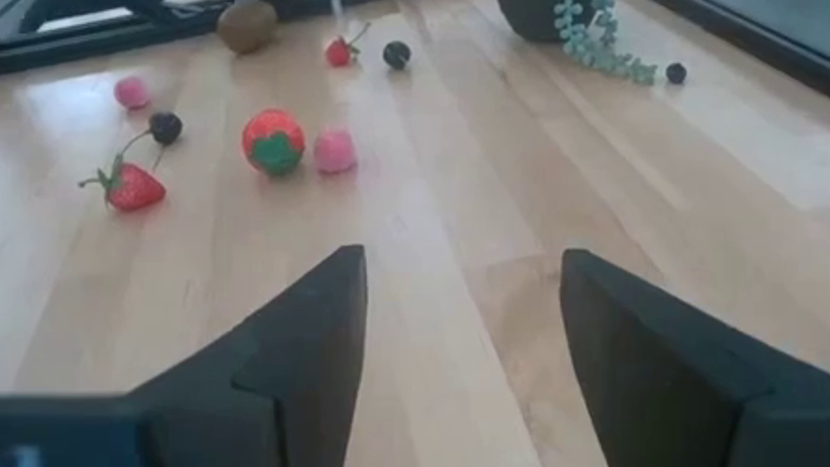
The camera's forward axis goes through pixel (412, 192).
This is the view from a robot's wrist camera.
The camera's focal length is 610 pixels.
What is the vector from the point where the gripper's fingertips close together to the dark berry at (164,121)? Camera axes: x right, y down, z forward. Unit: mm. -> (-202, -69, 364)
